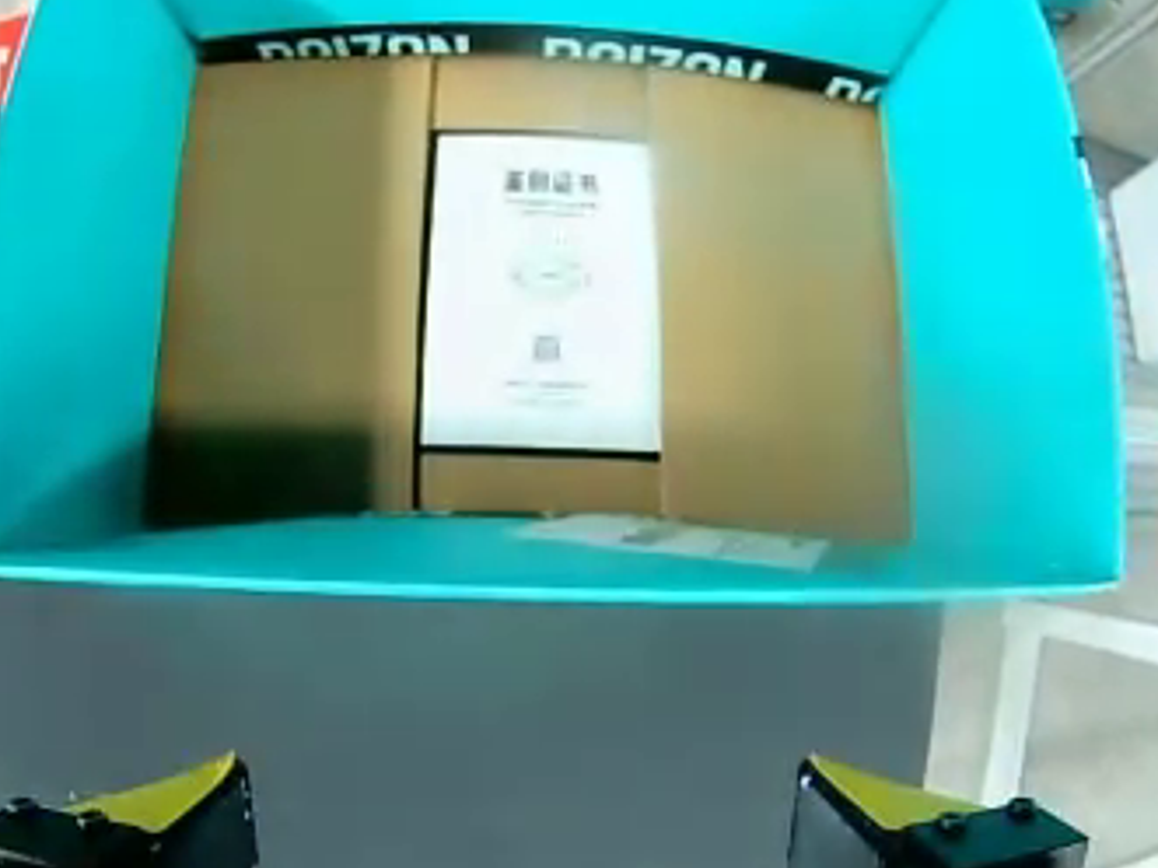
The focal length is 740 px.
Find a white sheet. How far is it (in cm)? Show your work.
Location: (544, 292)
Edges: (425, 295), (655, 295)
Size in the image = 655 - 425 = 230 px
True size ~ 11.2 cm
Depth = focal length * true size / size in the image = 740 * 11.2 / 230 = 36.0 cm
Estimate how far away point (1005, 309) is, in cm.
25.9
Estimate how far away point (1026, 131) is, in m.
0.220
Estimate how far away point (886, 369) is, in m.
0.346
